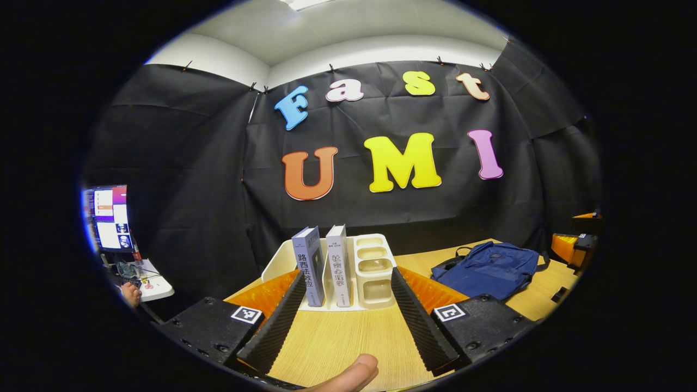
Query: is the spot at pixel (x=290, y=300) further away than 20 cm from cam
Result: no
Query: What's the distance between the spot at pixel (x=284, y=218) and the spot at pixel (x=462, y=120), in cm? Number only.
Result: 110.7
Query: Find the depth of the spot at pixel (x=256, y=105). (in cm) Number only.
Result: 91.5
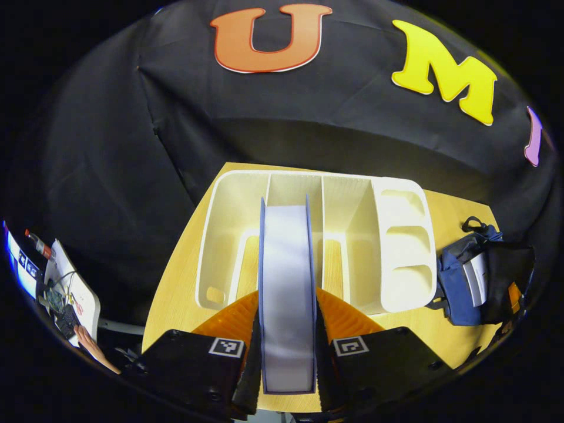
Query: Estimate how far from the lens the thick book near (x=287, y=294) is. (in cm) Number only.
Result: 10.7
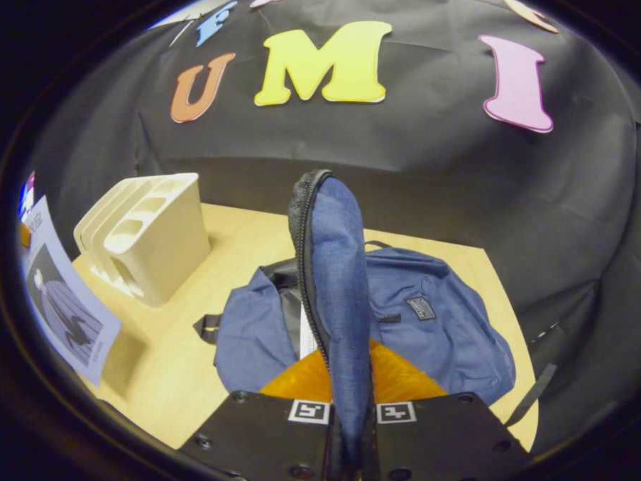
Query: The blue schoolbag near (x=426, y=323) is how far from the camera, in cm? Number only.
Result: 24.5
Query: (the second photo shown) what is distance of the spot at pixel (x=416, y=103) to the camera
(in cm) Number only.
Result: 29.2
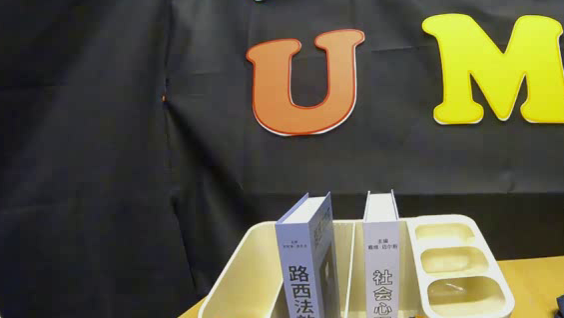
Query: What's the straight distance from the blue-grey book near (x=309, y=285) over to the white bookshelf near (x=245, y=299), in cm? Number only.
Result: 18.4
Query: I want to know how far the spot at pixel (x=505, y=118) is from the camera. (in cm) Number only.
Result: 55.2
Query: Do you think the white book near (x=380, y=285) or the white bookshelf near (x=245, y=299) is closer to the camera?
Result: white book
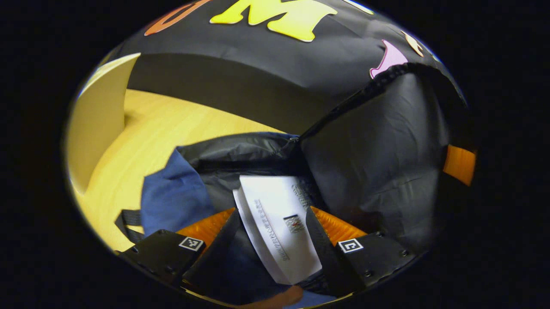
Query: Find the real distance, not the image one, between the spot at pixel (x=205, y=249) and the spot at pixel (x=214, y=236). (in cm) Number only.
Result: 2.0
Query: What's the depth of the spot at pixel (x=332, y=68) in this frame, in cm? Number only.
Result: 29.3
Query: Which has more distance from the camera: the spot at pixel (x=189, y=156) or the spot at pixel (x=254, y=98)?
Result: spot at pixel (x=254, y=98)
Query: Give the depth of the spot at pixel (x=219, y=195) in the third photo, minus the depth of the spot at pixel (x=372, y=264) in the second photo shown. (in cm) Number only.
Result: 48.1
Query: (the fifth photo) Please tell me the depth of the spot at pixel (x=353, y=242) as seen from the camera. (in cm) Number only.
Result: 6.1
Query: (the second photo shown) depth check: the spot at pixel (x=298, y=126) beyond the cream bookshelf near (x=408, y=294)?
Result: yes
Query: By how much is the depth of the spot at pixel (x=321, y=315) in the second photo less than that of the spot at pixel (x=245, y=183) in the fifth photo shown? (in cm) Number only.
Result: 5.7
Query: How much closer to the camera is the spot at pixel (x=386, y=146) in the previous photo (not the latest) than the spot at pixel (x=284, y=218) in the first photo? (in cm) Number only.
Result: 17.9
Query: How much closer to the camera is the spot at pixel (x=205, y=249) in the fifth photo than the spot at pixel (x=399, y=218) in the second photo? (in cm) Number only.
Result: 19.1
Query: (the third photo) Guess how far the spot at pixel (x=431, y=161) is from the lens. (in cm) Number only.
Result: 42.4
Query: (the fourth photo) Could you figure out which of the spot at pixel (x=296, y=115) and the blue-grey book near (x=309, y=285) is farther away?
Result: spot at pixel (x=296, y=115)
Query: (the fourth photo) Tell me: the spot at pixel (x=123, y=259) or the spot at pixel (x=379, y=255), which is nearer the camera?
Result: spot at pixel (x=379, y=255)
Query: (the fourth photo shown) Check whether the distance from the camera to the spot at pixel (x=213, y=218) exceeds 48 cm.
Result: yes
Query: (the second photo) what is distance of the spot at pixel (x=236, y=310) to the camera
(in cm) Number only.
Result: 10.1
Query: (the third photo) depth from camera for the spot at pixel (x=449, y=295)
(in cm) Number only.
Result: 28.4
